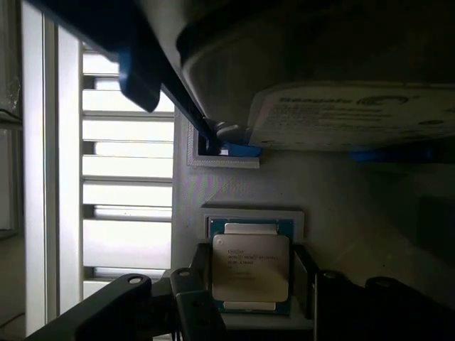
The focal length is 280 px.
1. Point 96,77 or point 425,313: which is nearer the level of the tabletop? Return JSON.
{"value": "point 96,77"}
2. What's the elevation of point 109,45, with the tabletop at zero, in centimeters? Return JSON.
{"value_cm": 13.4}
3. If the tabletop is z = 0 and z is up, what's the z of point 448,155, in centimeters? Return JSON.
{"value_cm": 3.3}
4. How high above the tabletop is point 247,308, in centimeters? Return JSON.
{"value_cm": 1.7}
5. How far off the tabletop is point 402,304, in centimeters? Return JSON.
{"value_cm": 7.8}
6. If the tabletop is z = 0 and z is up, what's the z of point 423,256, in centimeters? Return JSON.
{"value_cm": 0.0}
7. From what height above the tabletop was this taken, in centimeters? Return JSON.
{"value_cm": 16.6}
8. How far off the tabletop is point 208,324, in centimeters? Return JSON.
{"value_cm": 9.8}
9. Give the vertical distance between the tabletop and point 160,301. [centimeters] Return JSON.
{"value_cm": 7.6}
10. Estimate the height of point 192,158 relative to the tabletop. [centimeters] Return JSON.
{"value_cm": 4.3}
